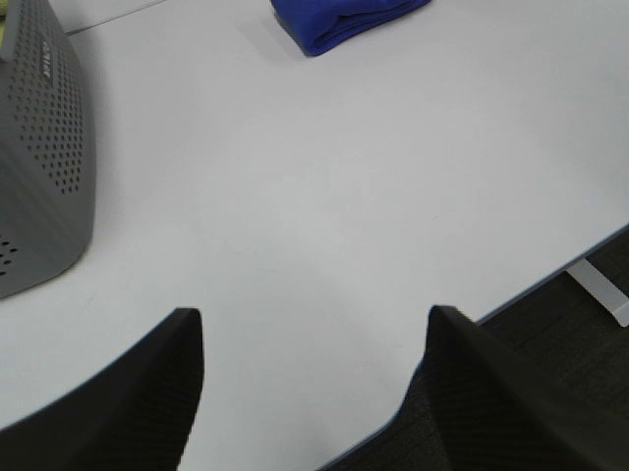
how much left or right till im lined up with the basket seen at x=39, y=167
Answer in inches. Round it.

left 8

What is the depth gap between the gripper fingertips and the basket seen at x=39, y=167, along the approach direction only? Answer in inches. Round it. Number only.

10

